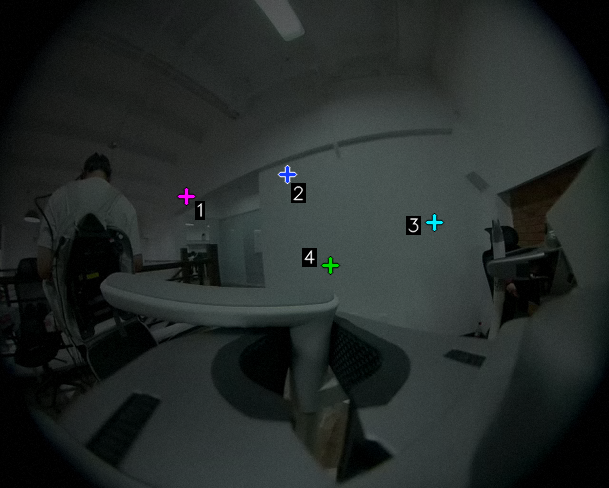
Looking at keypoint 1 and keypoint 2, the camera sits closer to keypoint 2.
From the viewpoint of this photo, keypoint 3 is 101cm away.
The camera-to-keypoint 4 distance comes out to 138cm.
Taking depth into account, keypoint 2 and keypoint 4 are 111cm apart.
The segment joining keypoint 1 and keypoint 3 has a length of 400cm.
